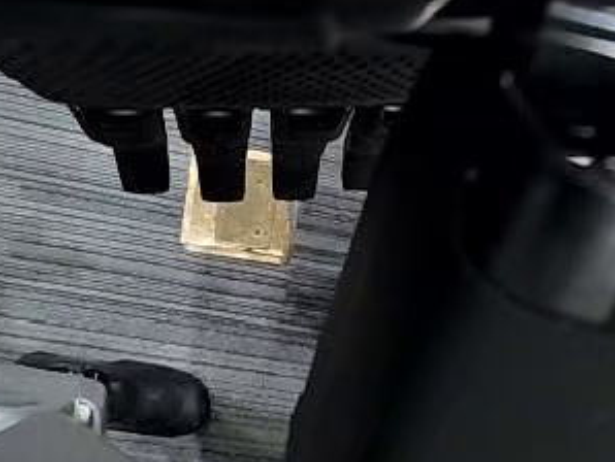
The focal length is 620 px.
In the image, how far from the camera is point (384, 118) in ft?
0.40

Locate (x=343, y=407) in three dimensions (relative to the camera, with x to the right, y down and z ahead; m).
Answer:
(0.004, 0.019, 0.065)

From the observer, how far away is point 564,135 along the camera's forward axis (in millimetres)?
51

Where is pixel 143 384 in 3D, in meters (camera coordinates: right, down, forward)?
(-0.163, 0.153, 0.603)

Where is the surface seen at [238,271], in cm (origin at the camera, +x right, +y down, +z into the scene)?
(-7.4, 4.4, 66.4)

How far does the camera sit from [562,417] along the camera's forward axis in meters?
0.06

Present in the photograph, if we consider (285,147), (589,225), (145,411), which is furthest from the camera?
(145,411)

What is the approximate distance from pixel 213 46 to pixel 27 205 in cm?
62.2

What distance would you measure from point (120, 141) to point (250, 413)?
552 mm

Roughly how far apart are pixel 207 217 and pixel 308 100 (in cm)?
58.2

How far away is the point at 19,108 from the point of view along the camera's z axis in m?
0.64

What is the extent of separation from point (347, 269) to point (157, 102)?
0.04 meters

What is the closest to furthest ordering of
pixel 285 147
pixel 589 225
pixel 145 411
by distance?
pixel 589 225
pixel 285 147
pixel 145 411

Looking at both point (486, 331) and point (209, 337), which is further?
point (209, 337)

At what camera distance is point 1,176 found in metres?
0.62

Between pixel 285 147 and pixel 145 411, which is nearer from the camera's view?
pixel 285 147

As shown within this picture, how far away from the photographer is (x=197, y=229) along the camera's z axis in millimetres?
656

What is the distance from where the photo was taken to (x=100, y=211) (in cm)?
63.9

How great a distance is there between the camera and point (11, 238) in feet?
2.02

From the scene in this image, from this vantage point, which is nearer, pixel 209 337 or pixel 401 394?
pixel 401 394

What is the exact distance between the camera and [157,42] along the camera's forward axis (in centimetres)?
6.9

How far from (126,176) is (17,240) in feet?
1.69

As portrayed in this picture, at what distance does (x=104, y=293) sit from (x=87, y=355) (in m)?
0.07
